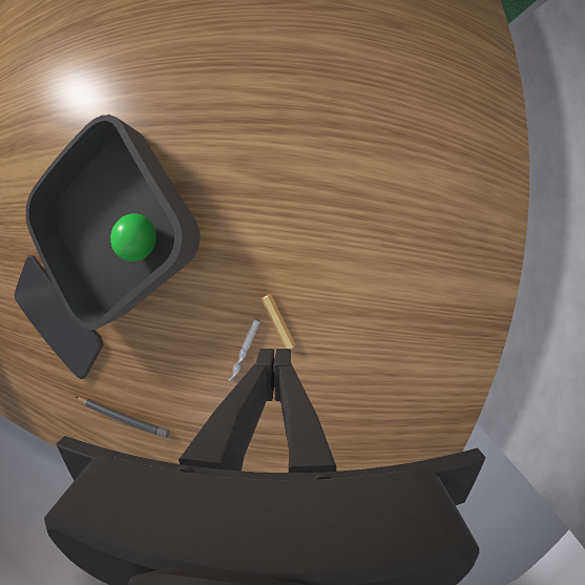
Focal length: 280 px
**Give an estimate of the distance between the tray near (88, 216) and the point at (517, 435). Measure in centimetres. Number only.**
75

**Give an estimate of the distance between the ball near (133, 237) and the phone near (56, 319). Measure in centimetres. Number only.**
16

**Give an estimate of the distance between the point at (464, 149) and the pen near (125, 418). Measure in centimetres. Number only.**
45

